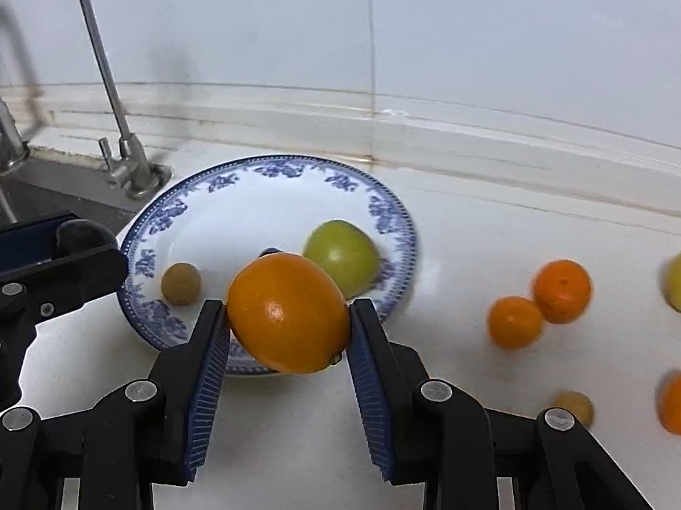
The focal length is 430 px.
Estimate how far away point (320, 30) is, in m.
0.348
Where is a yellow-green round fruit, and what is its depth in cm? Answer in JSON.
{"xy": [342, 257], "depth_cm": 24.5}
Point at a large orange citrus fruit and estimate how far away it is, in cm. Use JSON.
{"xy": [289, 322], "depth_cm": 10.5}
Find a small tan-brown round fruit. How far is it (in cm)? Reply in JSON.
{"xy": [181, 283], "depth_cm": 26.7}
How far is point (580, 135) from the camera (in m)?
0.299
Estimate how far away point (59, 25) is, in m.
0.461
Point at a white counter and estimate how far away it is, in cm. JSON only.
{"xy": [487, 220], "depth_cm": 31.2}
